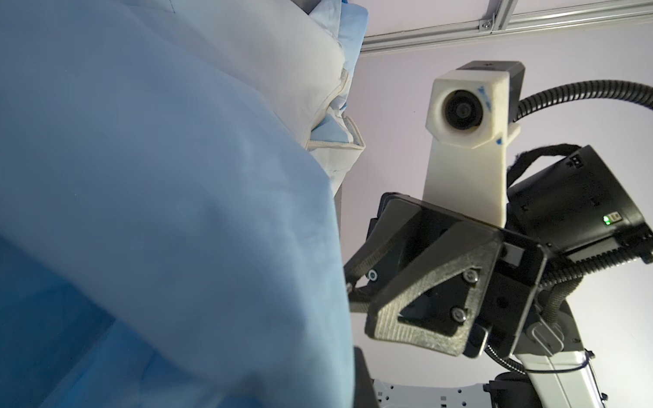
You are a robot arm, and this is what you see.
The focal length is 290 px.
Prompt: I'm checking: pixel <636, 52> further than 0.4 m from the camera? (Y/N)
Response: Y

